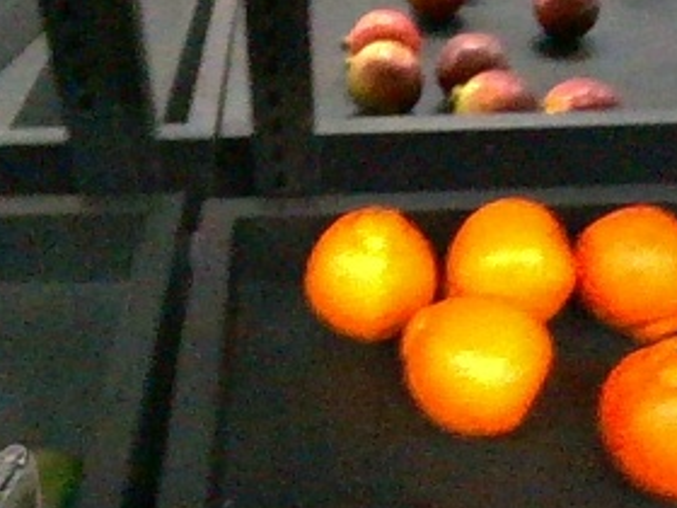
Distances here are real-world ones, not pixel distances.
Please give distance of the point at (482, 243) from the point at (344, 492).
Approx. 201 mm.
1200 mm — is the point at (344, 492) closer than that to the camera?
Yes.
How far does the point at (482, 243) lie from the point of view of this shot?
Approx. 668 mm.
